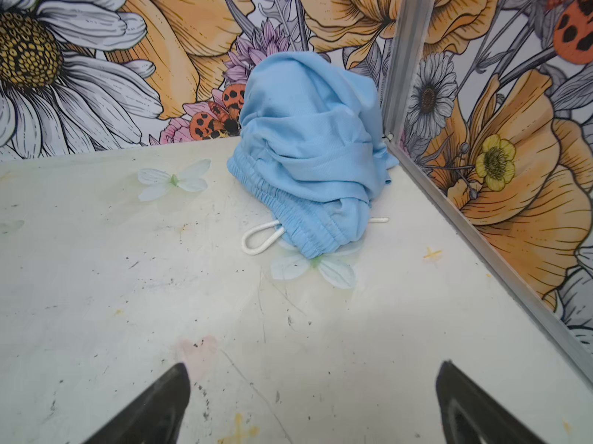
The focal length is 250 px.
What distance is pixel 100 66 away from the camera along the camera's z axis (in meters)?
0.398

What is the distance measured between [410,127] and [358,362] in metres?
0.429

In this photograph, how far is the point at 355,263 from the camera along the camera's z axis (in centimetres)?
25.4

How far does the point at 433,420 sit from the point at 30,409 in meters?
0.281

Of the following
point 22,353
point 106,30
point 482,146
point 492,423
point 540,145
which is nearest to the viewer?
point 492,423

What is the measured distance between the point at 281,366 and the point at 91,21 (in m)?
0.477

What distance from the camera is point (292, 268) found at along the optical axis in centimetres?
25.4

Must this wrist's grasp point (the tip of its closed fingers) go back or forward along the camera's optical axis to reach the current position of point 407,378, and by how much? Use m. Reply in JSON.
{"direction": "forward", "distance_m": 0.085}

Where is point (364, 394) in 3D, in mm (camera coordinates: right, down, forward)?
(50, 118, 172)

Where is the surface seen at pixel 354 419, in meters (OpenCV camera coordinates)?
(0.040, 0.127, 0.162)

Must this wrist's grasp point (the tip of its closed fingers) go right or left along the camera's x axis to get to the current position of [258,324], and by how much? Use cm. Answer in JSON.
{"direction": "left", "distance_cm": 3.7}

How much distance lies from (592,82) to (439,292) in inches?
8.49

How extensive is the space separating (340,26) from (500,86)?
256 millimetres

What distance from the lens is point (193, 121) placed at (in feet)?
1.532

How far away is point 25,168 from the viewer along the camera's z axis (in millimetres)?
413

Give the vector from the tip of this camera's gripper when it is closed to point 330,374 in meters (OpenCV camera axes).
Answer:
(0.021, 0.054, 0.091)

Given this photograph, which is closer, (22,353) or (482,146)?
(22,353)

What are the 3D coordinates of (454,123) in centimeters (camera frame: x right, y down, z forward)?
(23.7, -13.7, 36.4)

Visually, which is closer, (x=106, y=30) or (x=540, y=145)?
(x=540, y=145)

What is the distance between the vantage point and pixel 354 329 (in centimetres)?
20.5

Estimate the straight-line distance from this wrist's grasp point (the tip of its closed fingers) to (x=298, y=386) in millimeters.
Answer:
106

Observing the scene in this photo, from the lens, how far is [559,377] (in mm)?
170

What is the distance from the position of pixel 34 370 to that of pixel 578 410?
15.85 inches

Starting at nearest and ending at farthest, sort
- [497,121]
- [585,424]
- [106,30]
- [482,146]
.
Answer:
[585,424]
[497,121]
[482,146]
[106,30]

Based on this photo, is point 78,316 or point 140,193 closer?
point 78,316

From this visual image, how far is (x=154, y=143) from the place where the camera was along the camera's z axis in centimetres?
47.9

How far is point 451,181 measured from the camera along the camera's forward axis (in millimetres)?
383
